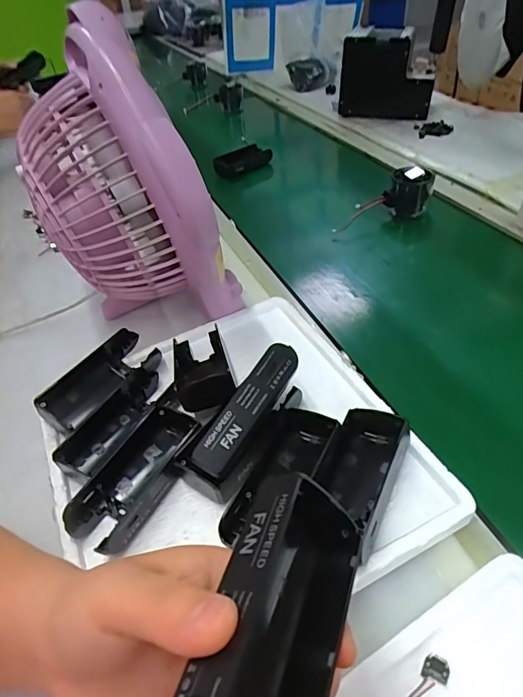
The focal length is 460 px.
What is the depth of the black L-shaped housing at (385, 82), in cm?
95.3
